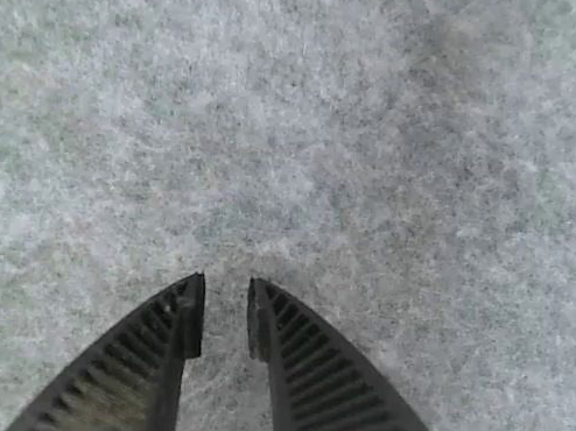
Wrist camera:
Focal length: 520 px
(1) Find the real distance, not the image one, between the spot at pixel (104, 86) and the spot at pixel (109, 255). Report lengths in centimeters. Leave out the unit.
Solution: 4.3
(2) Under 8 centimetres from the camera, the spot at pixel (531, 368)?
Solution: No.
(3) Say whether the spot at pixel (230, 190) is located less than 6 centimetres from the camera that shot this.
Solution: No.
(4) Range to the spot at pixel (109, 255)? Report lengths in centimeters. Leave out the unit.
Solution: 12.9
